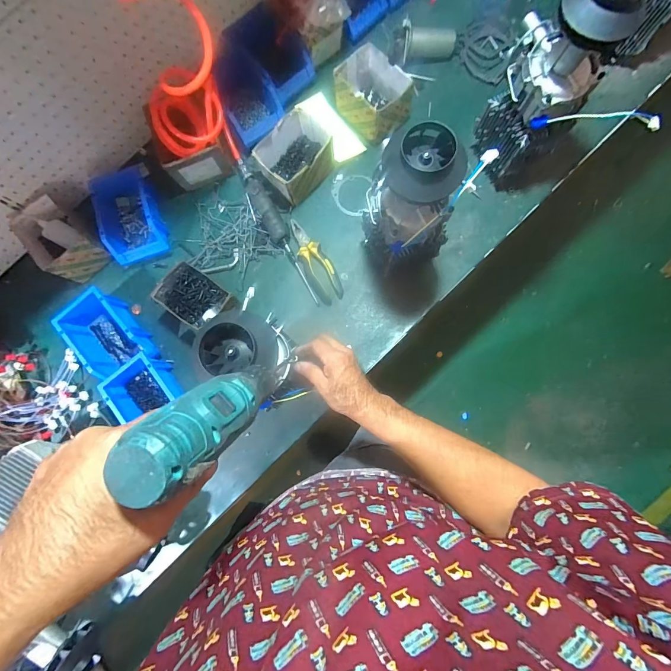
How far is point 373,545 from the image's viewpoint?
246 mm

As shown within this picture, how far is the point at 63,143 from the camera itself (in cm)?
69.6

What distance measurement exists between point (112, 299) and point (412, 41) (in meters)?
0.872

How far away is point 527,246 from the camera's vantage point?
133.9cm

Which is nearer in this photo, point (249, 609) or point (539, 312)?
point (249, 609)

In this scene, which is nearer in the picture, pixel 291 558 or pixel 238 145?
pixel 291 558

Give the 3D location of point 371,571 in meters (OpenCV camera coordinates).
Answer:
(0.023, 0.154, 0.221)

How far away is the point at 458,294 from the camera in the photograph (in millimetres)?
1381

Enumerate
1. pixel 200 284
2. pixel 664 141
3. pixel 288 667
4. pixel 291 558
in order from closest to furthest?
pixel 288 667 → pixel 291 558 → pixel 200 284 → pixel 664 141

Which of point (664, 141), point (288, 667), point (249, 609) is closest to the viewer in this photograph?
point (288, 667)

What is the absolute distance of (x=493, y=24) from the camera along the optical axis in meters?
0.775

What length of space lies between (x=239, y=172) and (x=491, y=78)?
2.006 feet

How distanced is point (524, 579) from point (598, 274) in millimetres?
1573

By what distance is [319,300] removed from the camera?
747mm

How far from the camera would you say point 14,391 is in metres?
0.754

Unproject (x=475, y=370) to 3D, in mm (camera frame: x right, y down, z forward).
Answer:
(576, 145, 1398)

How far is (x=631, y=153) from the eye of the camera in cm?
134.7

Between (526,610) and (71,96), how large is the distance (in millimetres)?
973

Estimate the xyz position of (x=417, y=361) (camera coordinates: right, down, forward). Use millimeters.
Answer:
(343, 110, 1418)

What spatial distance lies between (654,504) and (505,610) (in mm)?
1661

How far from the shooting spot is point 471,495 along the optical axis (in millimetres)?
380

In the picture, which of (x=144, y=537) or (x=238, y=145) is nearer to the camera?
(x=144, y=537)

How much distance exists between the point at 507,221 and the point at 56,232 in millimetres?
1003
